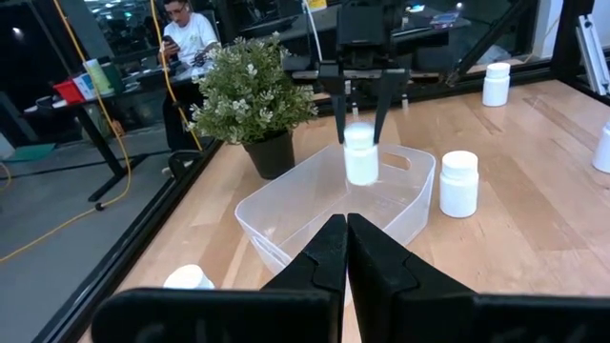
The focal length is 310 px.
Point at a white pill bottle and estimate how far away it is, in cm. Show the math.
Position in the image: (360, 159)
Endpoints: (358, 122), (363, 185)
Size in pixels = √((363 − 358)² + (185 − 122)²) = 63 px
Actual size ≈ 7.8 cm
Depth = focal length × actual size ÷ size in pixels = 310 × 7.8 ÷ 63 = 38.4 cm
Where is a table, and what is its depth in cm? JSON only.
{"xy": [534, 138], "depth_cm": 45.7}
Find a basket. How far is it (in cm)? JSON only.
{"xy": [310, 205], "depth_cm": 42.2}
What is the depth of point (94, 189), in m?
2.61
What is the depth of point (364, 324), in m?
0.08
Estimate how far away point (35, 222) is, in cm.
233.8
